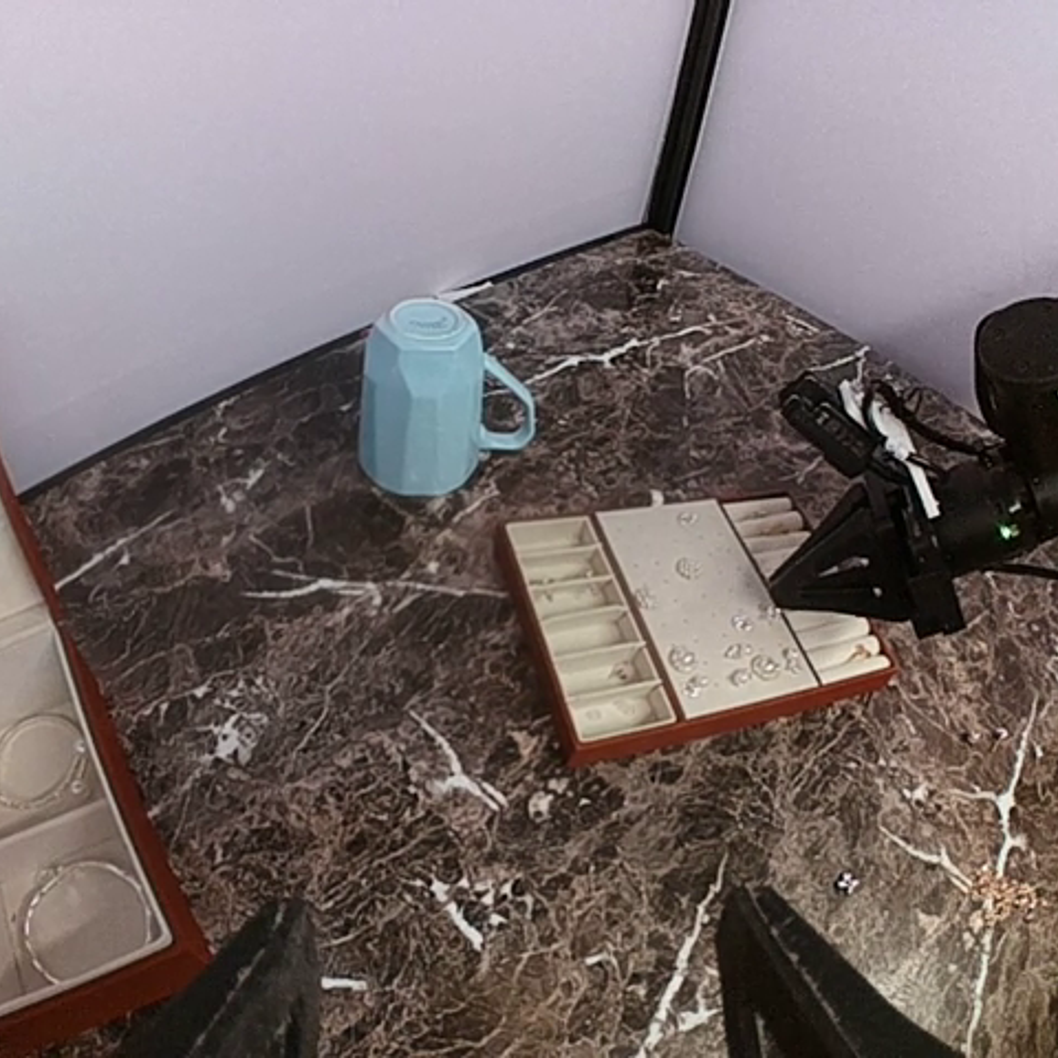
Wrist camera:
Prompt: For the light-blue mug, is its width over 62 millimeters? Return a boolean.
Response: True

Prompt: Compute the depth of the cream-lined tray @ [662, 638] in camera coordinates. [mm] Tell me briefly.
Response: The camera is 408 millimeters from the cream-lined tray @ [662, 638].

Prompt: I want to know how far the light-blue mug is from the camera. [mm] Tell me briefly.
Response: 458 millimeters or so.

